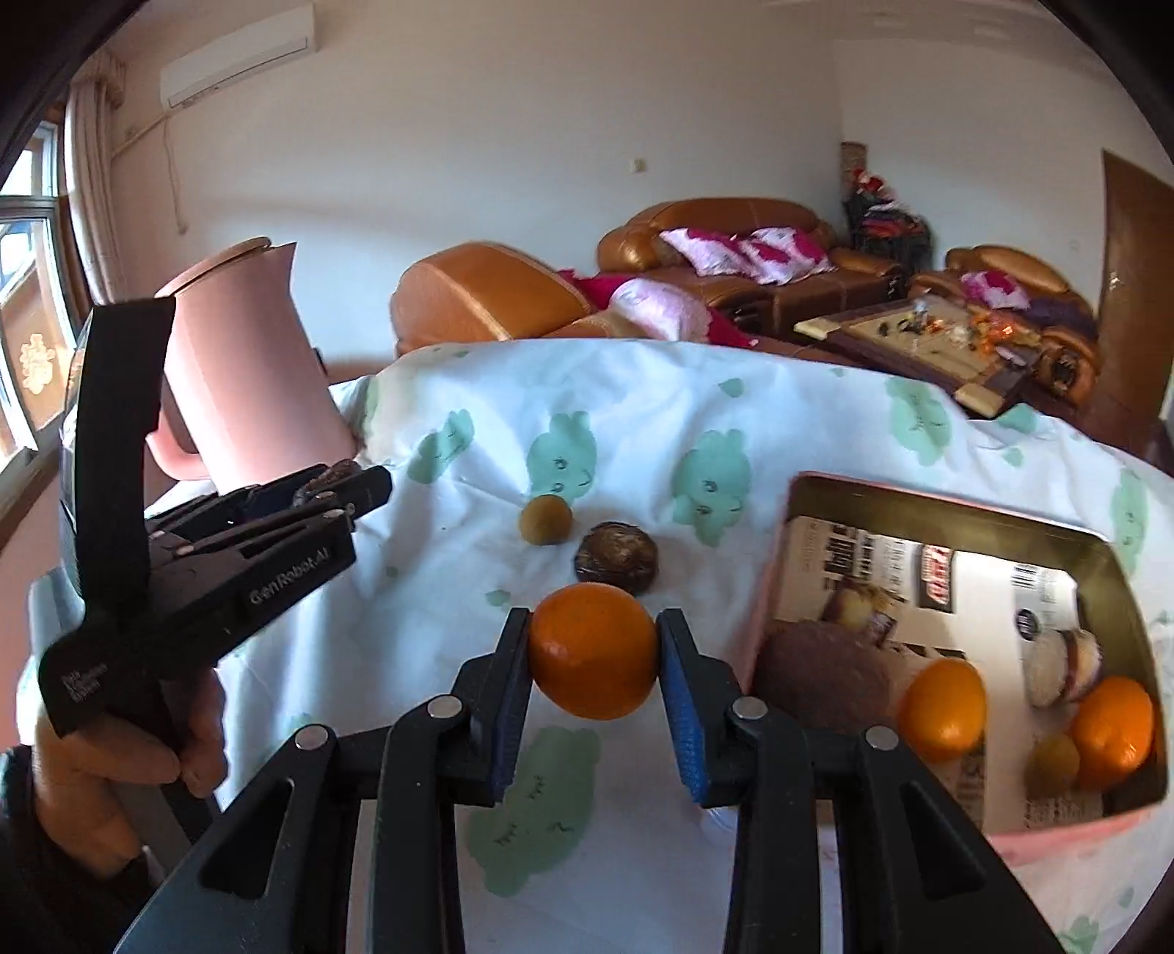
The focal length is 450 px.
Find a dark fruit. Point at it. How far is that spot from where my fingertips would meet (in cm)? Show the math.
Where the fingertips would meet: at (596, 629), depth ~ 12.9 cm
Dark fruit: at (617, 555), depth ~ 21.0 cm
Forward = object depth - fingertip depth = 21.0 - 12.9 = 8.1 cm
Right of the fingertips ~ 1.1 cm
Down from the fingertips ~ -1.3 cm
Total distance = sqrt(forward**2 + right**2 + down**2) = sqrt(8.1**2 + 1.1**2 + (-1.3)**2) = 8.3 cm
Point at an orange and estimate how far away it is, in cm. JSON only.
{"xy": [593, 641], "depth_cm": 10.2}
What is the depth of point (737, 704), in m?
0.07
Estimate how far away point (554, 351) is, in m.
0.30
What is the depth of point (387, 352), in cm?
208.1
